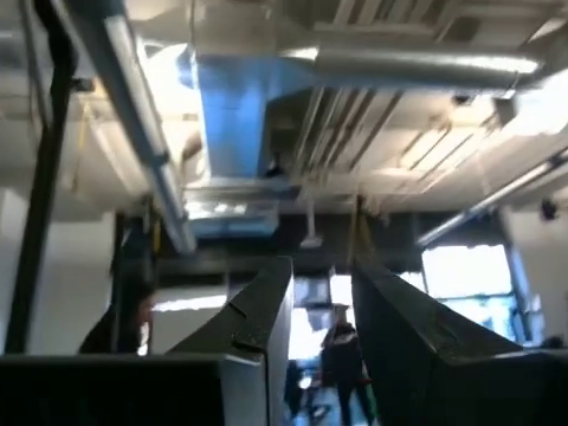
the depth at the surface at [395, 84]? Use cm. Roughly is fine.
Looks like 258 centimetres.
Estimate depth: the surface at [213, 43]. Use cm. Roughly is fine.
Somewhere near 243 centimetres.
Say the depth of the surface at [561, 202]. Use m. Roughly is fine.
The depth is 4.36 metres.
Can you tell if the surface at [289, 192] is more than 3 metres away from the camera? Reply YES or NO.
YES.
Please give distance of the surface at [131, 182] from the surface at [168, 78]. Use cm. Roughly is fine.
Best guess: 129 centimetres.
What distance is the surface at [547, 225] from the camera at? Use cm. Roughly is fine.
The camera is 436 centimetres from the surface at [547, 225].
